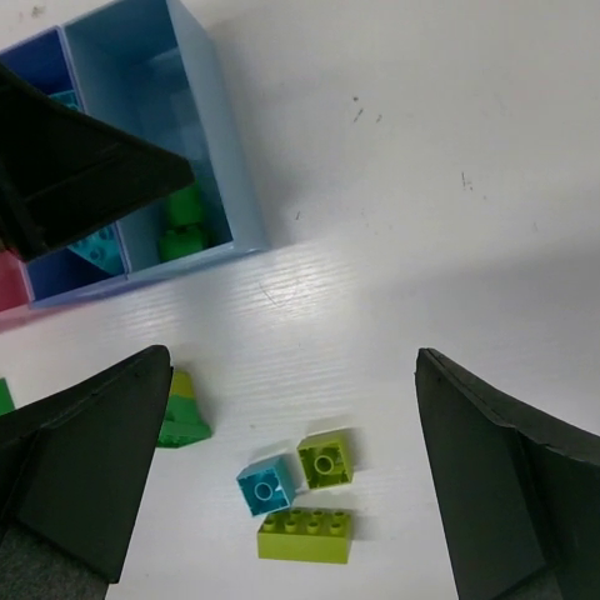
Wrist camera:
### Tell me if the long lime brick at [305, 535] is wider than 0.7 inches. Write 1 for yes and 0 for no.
1

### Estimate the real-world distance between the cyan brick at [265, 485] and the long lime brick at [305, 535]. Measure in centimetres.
around 4.3 centimetres

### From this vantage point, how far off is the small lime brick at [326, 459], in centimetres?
around 34.7 centimetres

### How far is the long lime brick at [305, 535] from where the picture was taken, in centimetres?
around 33.6 centimetres

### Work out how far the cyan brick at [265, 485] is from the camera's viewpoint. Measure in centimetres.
around 35.1 centimetres

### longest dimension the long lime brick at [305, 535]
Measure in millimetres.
around 65 millimetres

